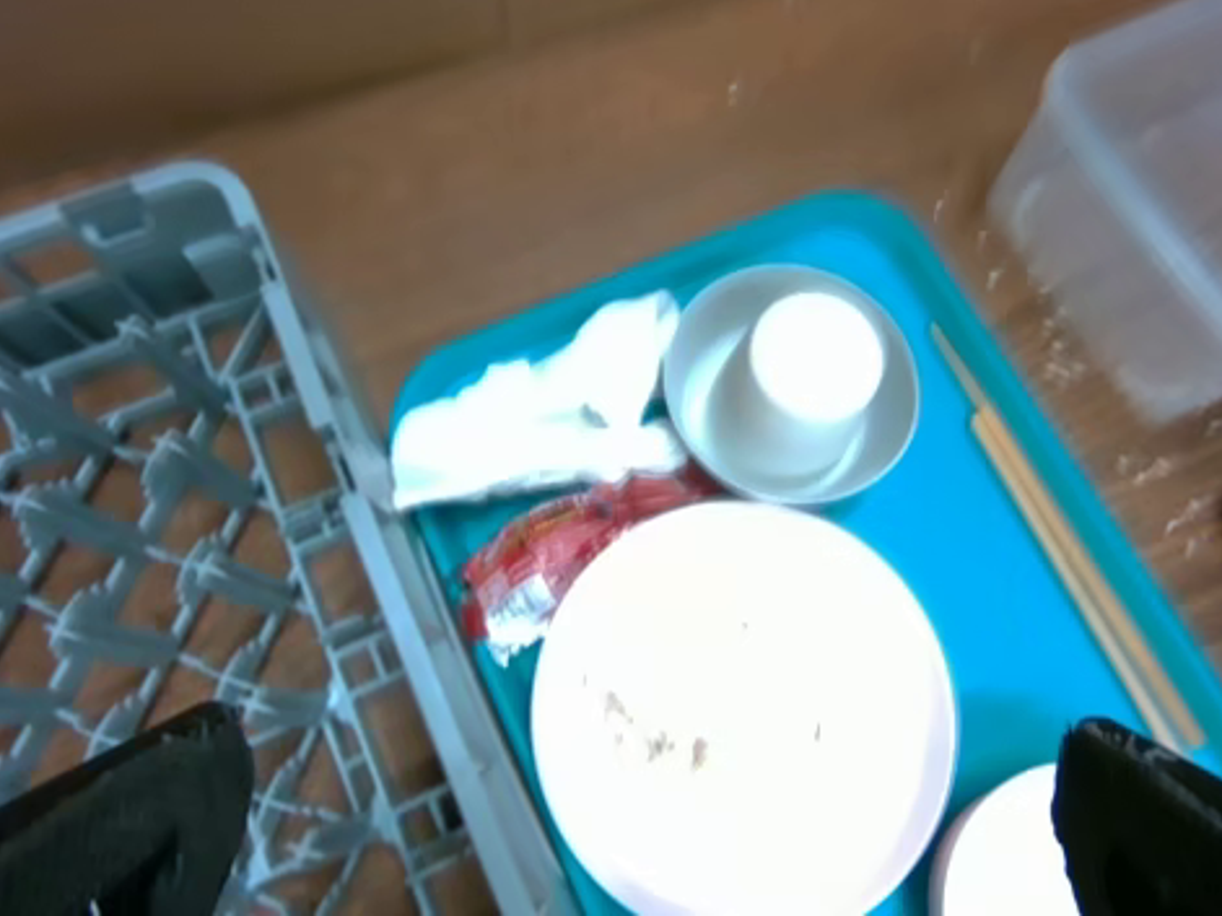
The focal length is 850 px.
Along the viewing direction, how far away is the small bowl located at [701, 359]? Close to 0.401m.
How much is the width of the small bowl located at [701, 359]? I'd say 0.119m.
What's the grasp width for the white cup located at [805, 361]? roughly 0.060m
